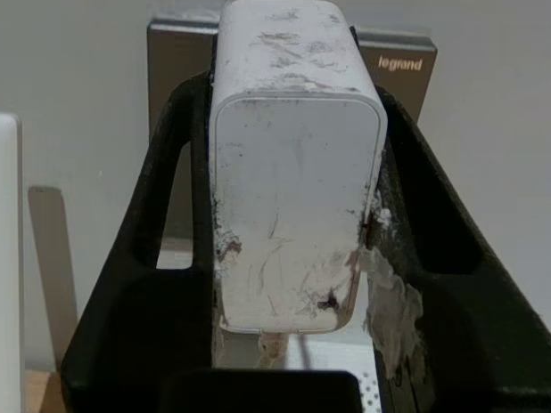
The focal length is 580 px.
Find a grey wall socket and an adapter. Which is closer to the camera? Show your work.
Grey wall socket: at (406, 60), depth ~ 18.8 cm
Adapter: at (294, 176), depth ~ 10.3 cm
Depths: 10.3 < 18.8
Answer: adapter
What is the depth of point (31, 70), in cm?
20.7
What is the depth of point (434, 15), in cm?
19.2
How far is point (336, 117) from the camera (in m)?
0.098
